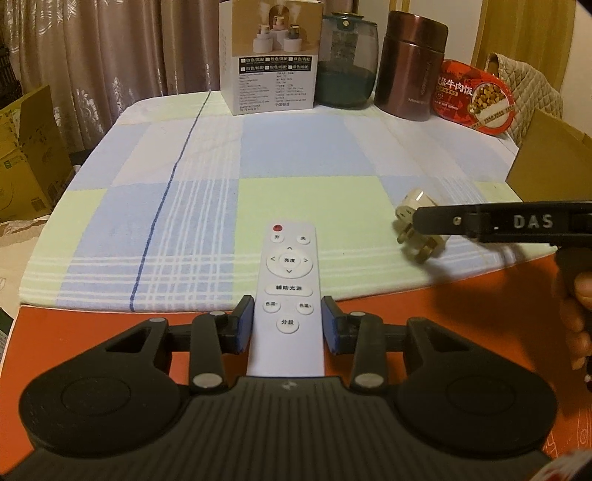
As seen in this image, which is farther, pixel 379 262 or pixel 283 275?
pixel 379 262

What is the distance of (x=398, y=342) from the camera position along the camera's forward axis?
94mm

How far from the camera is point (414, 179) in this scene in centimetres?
29.1

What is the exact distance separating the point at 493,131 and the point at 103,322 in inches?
26.87

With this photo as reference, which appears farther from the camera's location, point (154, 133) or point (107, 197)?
point (154, 133)

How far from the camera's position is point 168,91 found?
3.547 ft

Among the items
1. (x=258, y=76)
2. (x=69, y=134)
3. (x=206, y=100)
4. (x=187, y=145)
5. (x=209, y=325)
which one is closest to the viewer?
(x=209, y=325)

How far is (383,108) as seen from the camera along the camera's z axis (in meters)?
0.441

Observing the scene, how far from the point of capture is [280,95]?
381mm

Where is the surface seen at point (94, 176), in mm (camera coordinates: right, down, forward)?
(-232, -70, 266)

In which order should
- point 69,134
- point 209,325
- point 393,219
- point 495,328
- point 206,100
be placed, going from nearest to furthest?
point 209,325
point 495,328
point 393,219
point 206,100
point 69,134

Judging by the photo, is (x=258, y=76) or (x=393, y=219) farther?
(x=258, y=76)

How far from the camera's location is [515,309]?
0.175 m

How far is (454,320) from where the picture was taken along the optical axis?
6.77 inches

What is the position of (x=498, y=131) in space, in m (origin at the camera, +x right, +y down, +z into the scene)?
(0.438, -0.218, 0.429)

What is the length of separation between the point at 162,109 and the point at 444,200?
0.440 m

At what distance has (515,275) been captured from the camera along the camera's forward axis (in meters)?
0.200

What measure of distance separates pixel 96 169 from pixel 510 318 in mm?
464

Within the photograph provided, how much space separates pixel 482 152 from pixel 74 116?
1.688 metres

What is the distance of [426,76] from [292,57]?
231 millimetres

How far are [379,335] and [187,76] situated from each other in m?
1.313

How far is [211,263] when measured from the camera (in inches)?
7.75

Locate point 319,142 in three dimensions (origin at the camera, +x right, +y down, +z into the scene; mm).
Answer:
(38, -116, 332)
